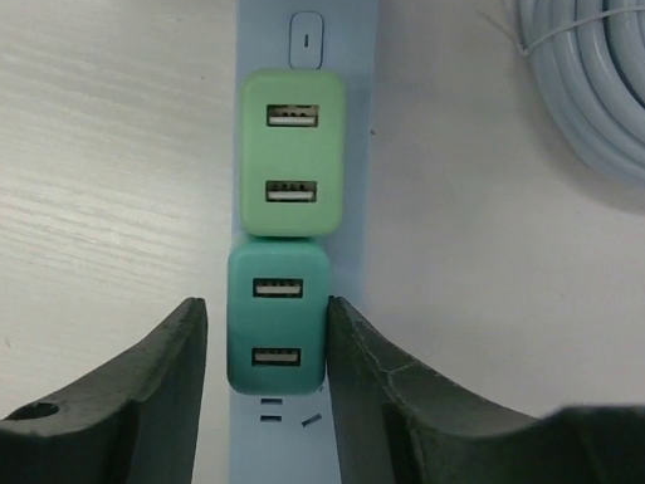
Prompt: Point [366, 473]: less than 3.9 cm from camera? Yes or no?
Response: no

Prompt: What's the camera's distance to point [254, 423]? Reply in plain English.
Response: Roughly 18.8 cm.

Prompt: For point [275, 233] and point [116, 312], which is farther from the camera? Reply in plain English.
Response: Point [116, 312] lies farther out.

